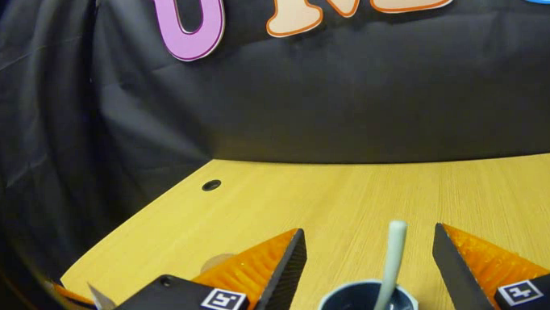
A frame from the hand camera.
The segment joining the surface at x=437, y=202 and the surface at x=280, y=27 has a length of 475 millimeters.
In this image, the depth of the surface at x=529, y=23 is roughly 214 millimeters.
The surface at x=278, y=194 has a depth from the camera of 549 millimeters.
